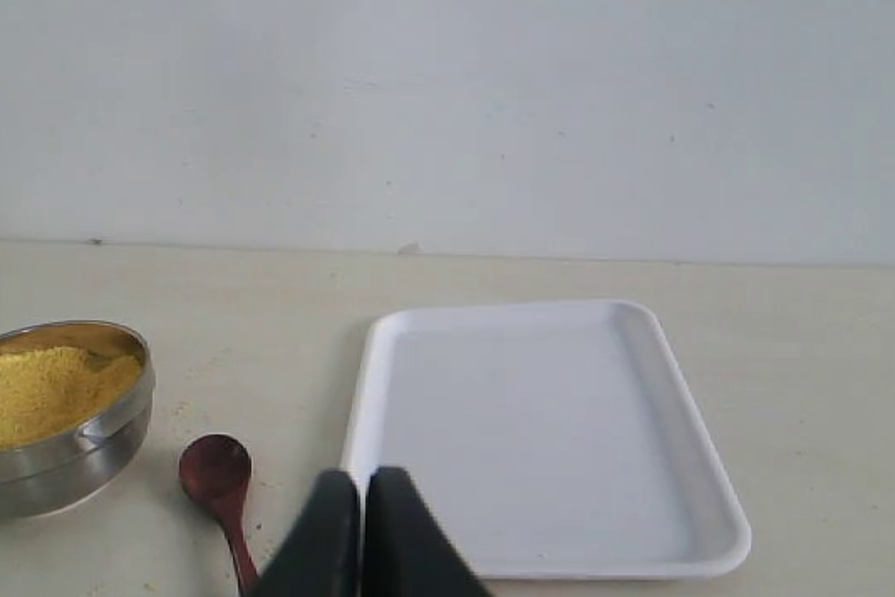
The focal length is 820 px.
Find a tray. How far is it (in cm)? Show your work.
Position in the image: (543, 425)
Edges: (347, 439), (709, 439)
Span in pixels = 709 - 347 = 362 px
Physical span ≈ 19.6 cm
Depth = focal length * physical span / span in pixels = 820 * 19.6 / 362 = 44.4 cm
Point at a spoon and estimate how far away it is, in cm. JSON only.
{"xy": [215, 463], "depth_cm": 46.4}
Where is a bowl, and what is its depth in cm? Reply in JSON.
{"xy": [41, 477], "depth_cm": 41.8}
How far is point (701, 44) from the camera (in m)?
0.574
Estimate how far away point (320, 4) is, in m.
0.634
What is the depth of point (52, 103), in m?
0.746
